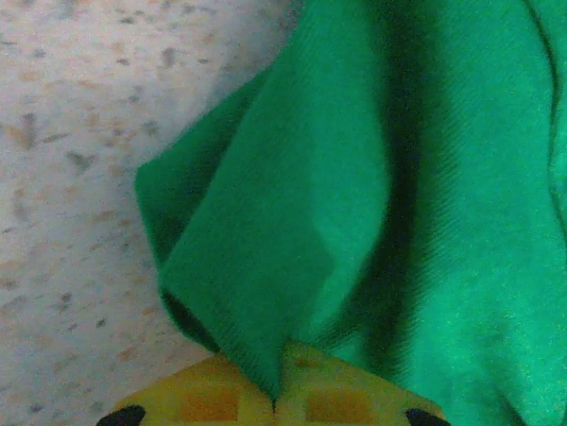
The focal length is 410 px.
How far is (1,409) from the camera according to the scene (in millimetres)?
76

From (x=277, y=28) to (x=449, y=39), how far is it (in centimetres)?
3.7

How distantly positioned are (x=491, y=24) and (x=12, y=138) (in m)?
0.104

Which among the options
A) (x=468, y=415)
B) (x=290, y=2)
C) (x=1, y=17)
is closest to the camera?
(x=1, y=17)

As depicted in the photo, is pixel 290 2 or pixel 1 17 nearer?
pixel 1 17

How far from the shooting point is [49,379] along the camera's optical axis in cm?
7.8

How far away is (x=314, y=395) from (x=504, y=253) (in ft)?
0.223

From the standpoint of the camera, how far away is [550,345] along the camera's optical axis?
123mm

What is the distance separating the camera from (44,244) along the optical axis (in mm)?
75

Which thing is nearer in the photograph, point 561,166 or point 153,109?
point 153,109

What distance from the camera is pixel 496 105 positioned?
0.331 ft

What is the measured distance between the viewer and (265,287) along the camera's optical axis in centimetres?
8.0

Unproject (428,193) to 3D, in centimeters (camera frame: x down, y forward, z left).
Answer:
(-0.4, 9.3, -3.2)

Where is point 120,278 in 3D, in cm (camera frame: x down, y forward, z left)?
(1.3, 8.1, 3.3)

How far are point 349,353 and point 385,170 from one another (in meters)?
0.043

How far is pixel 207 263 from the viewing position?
0.073 m

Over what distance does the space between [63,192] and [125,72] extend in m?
0.025

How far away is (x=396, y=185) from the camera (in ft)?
0.314

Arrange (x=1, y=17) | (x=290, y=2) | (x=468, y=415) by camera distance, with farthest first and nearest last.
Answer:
1. (x=468, y=415)
2. (x=290, y=2)
3. (x=1, y=17)

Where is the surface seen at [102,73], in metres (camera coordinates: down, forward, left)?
(-0.026, 0.075, 0.034)

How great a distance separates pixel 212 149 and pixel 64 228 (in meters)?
0.032

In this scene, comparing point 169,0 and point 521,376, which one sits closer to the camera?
point 169,0

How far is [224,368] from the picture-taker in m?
0.076
